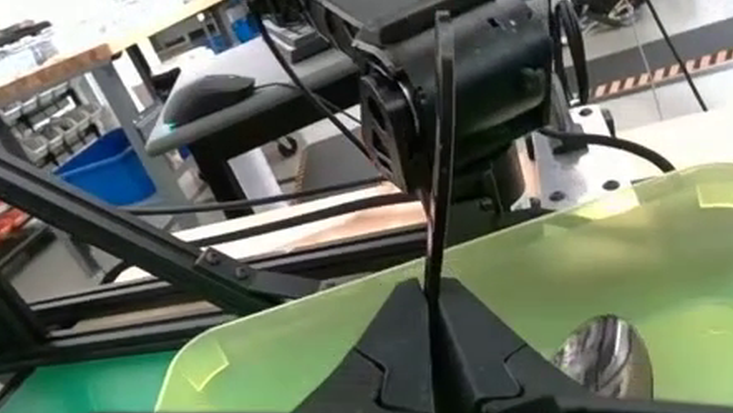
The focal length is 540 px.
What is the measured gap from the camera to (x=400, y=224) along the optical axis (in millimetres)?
391

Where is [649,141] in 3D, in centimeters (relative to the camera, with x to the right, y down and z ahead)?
(19.9, -4.5, 37.9)

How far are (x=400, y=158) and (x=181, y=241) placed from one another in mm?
157

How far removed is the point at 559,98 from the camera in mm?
376

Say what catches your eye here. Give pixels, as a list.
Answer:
- thin dark-metal spoon (438, 146)

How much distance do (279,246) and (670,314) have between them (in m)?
0.279

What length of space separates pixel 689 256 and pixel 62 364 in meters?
0.414

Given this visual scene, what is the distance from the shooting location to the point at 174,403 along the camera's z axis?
231 millimetres

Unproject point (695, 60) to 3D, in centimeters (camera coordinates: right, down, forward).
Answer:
(149.2, -66.1, 243.9)

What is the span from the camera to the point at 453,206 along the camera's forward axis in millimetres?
277

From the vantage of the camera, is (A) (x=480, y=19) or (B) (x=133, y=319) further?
(B) (x=133, y=319)

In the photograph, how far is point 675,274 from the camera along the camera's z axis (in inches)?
9.34

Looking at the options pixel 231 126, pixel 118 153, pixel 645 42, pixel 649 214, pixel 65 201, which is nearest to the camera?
pixel 649 214

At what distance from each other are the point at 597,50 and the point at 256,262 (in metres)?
3.044

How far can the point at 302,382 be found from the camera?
26.6cm

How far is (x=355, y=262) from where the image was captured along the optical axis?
35.8 cm

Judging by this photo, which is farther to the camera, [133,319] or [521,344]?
[133,319]

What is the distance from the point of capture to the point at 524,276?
238 millimetres
